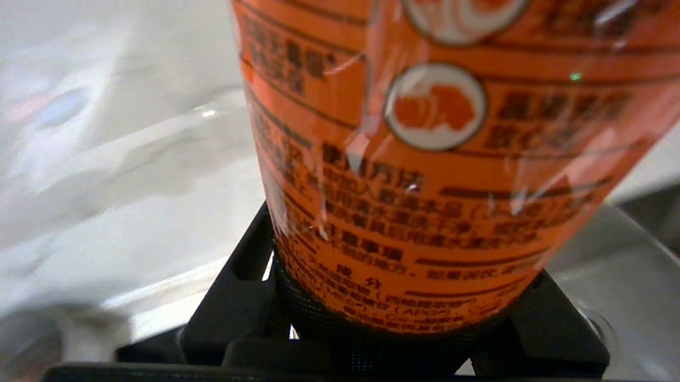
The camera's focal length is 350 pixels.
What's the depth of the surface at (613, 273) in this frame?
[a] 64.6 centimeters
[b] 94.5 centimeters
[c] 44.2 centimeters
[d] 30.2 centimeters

[a] 64.6 centimeters

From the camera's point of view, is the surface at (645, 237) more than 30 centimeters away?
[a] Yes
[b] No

[a] Yes

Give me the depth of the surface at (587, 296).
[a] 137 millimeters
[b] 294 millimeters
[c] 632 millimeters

[c] 632 millimeters

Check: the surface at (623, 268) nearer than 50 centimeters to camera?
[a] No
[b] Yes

[a] No

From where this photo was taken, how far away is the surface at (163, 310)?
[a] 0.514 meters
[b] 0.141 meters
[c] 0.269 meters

[a] 0.514 meters

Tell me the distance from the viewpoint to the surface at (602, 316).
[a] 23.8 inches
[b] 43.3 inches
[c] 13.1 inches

[a] 23.8 inches

